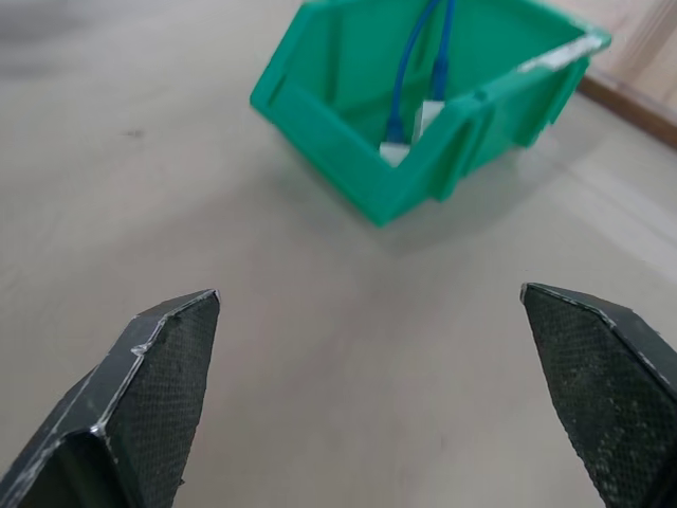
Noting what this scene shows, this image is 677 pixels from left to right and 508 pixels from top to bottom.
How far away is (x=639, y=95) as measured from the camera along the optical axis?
1.061ft

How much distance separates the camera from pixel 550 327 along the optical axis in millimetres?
91

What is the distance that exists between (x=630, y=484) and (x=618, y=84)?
36.7cm

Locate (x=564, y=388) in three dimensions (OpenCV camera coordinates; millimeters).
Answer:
(47, 27, 84)

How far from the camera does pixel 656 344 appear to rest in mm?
66

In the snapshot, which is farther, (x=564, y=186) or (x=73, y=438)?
(x=564, y=186)

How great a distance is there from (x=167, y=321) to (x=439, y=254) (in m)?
0.175

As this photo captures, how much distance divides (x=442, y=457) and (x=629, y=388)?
0.100 meters

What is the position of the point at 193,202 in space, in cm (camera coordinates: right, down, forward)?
(-7.8, -2.9, 23.2)

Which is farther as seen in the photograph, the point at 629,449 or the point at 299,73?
the point at 299,73

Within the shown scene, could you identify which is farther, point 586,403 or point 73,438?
point 586,403

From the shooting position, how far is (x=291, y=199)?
239mm

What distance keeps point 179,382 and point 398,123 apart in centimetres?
23.0

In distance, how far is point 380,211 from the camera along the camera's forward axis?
207mm

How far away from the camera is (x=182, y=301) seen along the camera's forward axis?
0.086 m

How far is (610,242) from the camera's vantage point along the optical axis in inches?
9.69

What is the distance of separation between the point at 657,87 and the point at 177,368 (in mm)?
417

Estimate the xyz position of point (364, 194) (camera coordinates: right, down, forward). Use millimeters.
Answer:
(16, -31, 214)

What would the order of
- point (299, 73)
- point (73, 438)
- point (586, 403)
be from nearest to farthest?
point (73, 438)
point (586, 403)
point (299, 73)

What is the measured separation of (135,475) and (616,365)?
0.078 meters

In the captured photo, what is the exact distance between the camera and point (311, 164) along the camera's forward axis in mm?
257

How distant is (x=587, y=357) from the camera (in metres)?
0.076

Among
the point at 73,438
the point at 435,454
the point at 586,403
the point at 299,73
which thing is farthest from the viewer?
the point at 299,73
